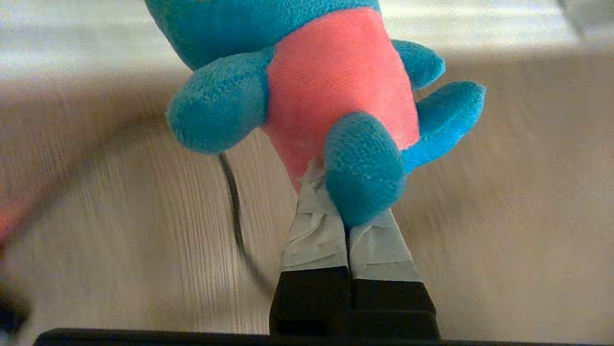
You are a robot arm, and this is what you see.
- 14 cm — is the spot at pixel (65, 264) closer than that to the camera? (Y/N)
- N.
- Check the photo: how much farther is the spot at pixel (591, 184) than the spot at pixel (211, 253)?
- ~45.2 cm.
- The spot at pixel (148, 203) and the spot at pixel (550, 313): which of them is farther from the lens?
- The spot at pixel (550, 313).
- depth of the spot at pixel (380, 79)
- ~13.0 cm.
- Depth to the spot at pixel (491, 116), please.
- ~62.2 cm.
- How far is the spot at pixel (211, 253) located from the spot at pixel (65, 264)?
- ~15.4 cm.
